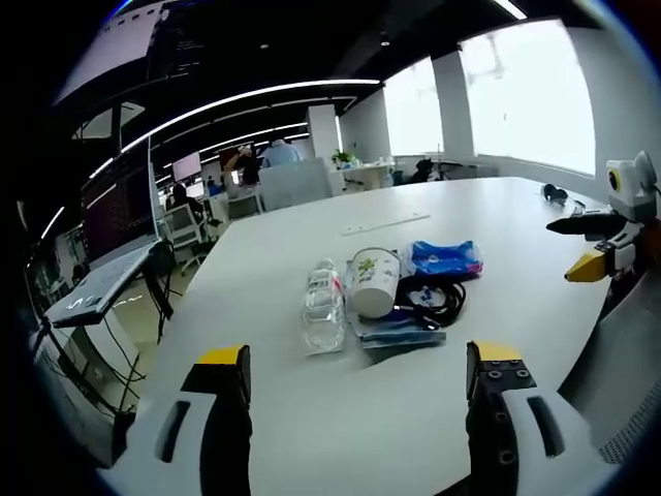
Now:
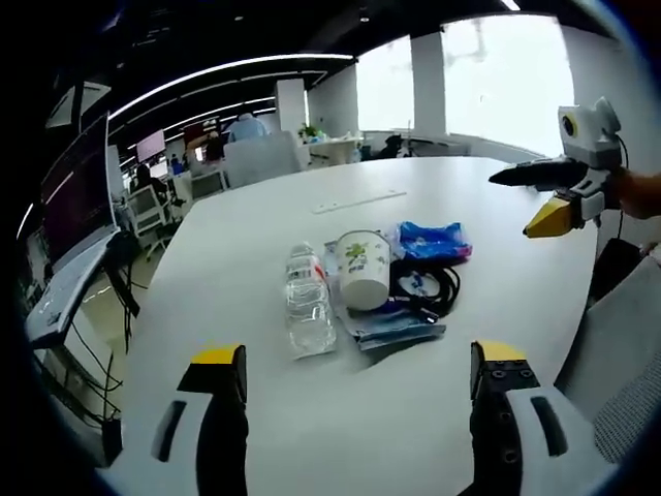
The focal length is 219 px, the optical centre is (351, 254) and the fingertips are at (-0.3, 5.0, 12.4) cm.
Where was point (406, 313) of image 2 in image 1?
[412, 322]
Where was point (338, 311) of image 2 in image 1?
[350, 318]
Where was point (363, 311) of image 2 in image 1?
[372, 318]
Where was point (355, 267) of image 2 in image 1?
[364, 278]
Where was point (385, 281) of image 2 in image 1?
[390, 291]
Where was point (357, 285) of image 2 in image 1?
[364, 293]
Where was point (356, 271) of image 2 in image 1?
[364, 281]
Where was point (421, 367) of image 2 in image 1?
[419, 368]
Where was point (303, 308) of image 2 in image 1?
[318, 313]
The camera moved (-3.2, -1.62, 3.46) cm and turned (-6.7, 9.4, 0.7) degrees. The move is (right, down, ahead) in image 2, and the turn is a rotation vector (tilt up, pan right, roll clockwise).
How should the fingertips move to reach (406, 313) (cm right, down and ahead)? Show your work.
Same point in image 1: (412, 322)
Lens distortion: small
With the camera's turn undone = (412, 322) rotated by (6.7, -9.4, -0.7) degrees = (374, 293)
Parallax in x = 374 - 406 = -32 px
Pixels from centre = 374 - 351 = 23 px
Depth = (focal length * move right - pixels from centre * move ahead) / parallax = (219 * (-3.2) - 23 * 3.46) / (-32) = (-700.8 - 79.58) / (-32) = -780.38 / (-32) = 24.4 cm
Right of the camera: about 6.4 cm
Down from the camera: about 6.9 cm
Offset = (right, down, depth) - fingertips = (6.4, 6.9, 24.4) - (-0.3, 5.0, 12.4) = (6.7, 1.9, 12.0) cm
Between the fingers? no
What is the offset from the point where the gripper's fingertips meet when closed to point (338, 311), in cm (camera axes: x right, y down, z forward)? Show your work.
Same point in image 1: (350, 318)
Lens distortion: small
With the camera's turn undone = (350, 318) rotated by (6.7, -9.4, -0.7) degrees = (315, 292)
Parallax in x = 315 - 338 = -23 px
Pixels from centre = 315 - 351 = -36 px
Depth = (focal length * move right - pixels from centre * move ahead) / parallax = (219 * (-3.2) - (-36) * 3.46) / (-23) = (-700.8 - (-124.56)) / (-23) = -576.24 / (-23) = 25.1 cm
Right of the camera: about -1.5 cm
Down from the camera: about 6.7 cm
Offset = (right, down, depth) - fingertips = (-1.5, 6.7, 25.1) - (-0.3, 5.0, 12.4) = (-1.2, 1.7, 12.7) cm
Between the fingers? no
